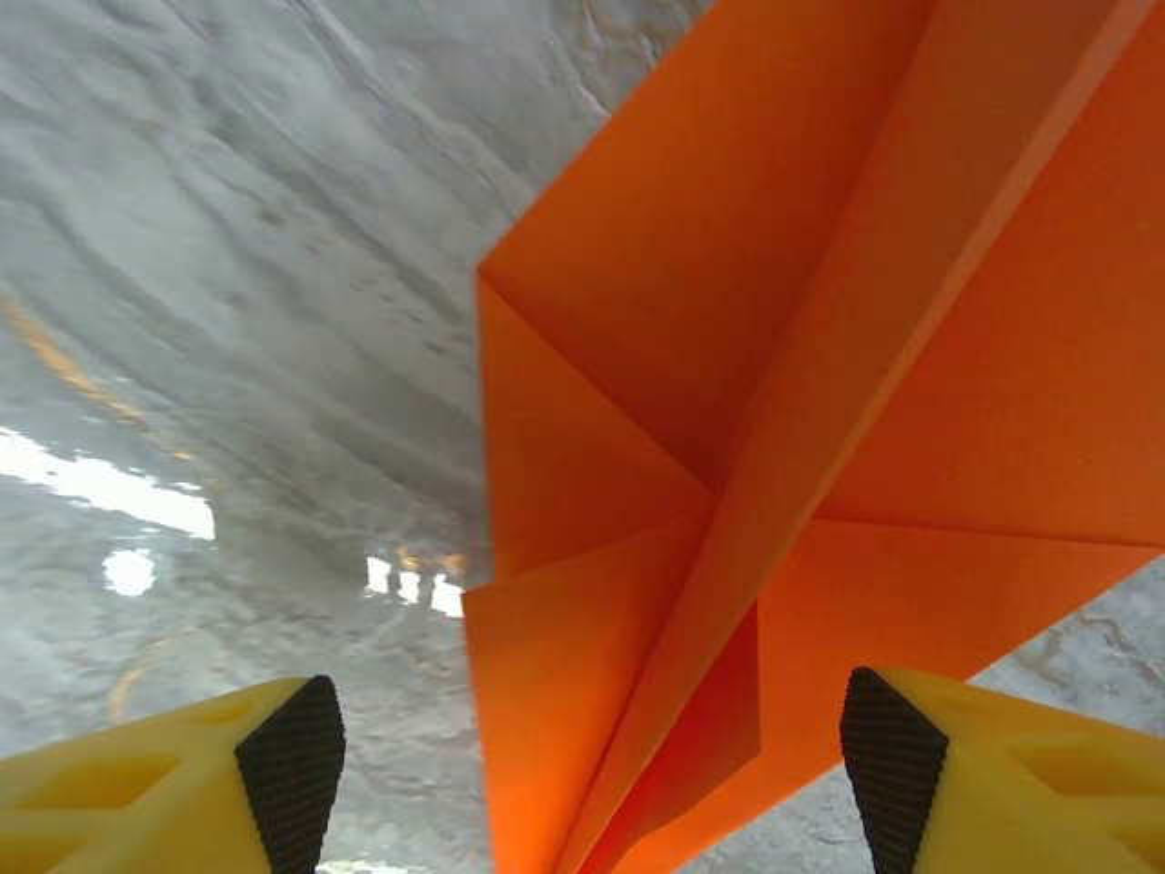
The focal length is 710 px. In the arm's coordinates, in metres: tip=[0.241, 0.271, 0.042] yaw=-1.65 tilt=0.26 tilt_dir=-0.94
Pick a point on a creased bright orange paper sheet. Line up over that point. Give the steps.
Creased bright orange paper sheet: at (843, 283)
Where the gripper would land: (573, 650)
Gap right in the image ≈ 0.037 m
Gap up in the image ≈ 0.053 m
Image right, in the arm's axes = (cos(yaw), sin(yaw)) = (cos(-1.65), sin(-1.65)) = (-0.079, -0.997)
Image up, in the arm's axes = (-sin(yaw), cos(yaw)) = (0.997, -0.079)
Move = gap right * image right + gap up * image up = 0.037 * (-0.079, -0.997) + 0.053 * (0.997, -0.079) = (0.050, -0.041) m
New position = tip + move = (0.241, 0.271) + (0.050, -0.041) = (0.291, 0.230) m
Length of the move = sqrt(0.050^2 + (-0.041)^2) = 0.065 m
Already lined up (within 0.02 m)? 0.065 >= 0.02, so no
